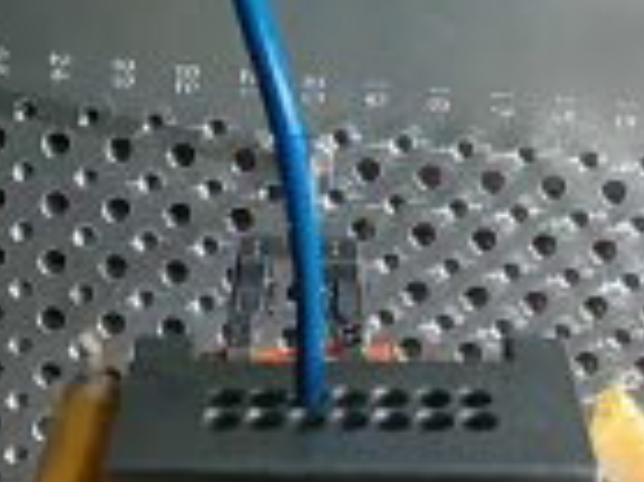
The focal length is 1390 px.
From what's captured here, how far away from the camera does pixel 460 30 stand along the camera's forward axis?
43.4 centimetres

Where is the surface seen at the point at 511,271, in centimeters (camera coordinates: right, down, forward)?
(6.3, 1.0, 46.1)

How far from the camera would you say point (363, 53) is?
43.6cm

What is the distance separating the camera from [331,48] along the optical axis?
435 millimetres

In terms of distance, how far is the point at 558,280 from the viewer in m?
0.460

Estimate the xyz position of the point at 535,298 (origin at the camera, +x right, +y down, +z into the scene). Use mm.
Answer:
(71, 19, 464)

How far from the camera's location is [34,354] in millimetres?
466

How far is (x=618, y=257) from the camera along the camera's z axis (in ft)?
1.499

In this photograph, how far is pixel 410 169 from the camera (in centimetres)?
44.7

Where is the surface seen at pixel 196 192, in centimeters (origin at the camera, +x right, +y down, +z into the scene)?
(-4.0, -1.6, 44.9)

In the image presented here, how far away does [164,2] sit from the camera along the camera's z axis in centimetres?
43.0

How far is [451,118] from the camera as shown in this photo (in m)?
0.442
